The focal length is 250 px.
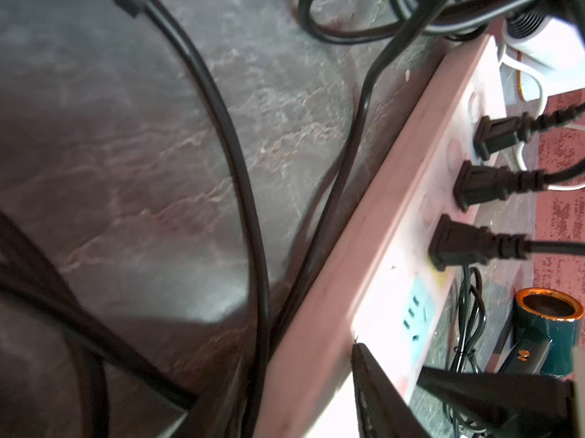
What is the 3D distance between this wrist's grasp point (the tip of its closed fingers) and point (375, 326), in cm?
3.5

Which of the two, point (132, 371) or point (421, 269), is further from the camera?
point (421, 269)

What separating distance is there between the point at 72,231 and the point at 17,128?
0.084 feet

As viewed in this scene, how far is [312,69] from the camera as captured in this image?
0.367 ft

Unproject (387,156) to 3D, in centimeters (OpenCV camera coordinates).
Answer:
(5.7, -3.5, 14.4)

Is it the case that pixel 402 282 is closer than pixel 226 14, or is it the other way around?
pixel 226 14

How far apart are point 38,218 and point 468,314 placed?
11.38 inches

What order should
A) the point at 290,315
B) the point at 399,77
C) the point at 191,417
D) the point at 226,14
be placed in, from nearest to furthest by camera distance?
the point at 191,417 < the point at 226,14 < the point at 290,315 < the point at 399,77

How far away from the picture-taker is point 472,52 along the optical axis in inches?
6.40

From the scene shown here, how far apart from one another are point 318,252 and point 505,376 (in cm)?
13.3

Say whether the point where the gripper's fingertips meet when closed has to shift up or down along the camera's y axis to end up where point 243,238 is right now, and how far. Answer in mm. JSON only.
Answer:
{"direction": "up", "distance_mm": 43}

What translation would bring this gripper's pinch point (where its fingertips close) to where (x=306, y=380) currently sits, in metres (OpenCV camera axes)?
(0.002, 0.005, -0.006)

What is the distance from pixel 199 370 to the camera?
0.091 metres

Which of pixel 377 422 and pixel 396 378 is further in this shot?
pixel 396 378

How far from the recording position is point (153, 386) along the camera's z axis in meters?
0.080

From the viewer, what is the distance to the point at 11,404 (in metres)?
0.064

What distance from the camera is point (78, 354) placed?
0.069m

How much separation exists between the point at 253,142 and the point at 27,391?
0.093m

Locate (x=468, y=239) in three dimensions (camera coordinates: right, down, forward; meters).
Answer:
(0.091, 0.010, 0.124)

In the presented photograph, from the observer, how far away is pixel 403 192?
0.119m

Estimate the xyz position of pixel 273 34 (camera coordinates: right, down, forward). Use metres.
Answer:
(-0.007, -0.069, 0.099)

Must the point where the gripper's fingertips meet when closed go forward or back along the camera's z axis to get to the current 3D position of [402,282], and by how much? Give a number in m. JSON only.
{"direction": "forward", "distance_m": 0.021}

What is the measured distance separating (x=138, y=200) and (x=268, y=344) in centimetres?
7.0

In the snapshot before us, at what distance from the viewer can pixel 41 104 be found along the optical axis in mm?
63

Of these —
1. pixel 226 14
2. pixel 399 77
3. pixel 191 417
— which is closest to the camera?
pixel 191 417

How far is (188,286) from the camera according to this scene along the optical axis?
0.284 feet

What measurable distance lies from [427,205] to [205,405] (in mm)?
123
